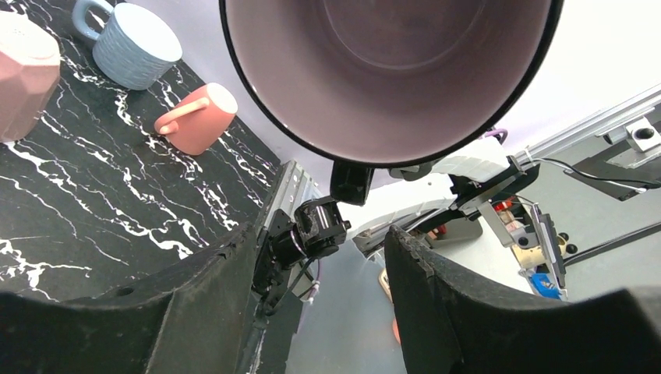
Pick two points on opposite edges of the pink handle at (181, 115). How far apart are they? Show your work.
Physical size ≈ 9.0 cm
Endpoints: (156, 130), (209, 101)
Apparent size = √((209 - 156)² + (130 - 101)²) = 60 px
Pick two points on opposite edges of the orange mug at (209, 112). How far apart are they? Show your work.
Physical size ≈ 12.2 cm
Endpoints: (171, 142), (232, 95)
Apparent size = √((232 - 171)² + (142 - 95)²) = 77 px
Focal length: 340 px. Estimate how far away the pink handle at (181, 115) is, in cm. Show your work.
Depth = focal length · physical size / apparent size = 340 · 9.0 / 60 = 51.0 cm
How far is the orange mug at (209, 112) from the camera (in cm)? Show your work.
Depth = focal length · physical size / apparent size = 340 · 12.2 / 77 = 53.9 cm
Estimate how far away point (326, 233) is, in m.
0.508
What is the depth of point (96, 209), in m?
0.385
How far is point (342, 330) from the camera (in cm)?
64.3
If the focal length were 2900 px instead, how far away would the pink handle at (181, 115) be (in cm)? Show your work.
Depth = focal length · physical size / apparent size = 2900 · 9.0 / 60 = 435.0 cm
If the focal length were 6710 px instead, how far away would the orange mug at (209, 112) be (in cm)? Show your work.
Depth = focal length · physical size / apparent size = 6710 · 12.2 / 77 = 1063.1 cm
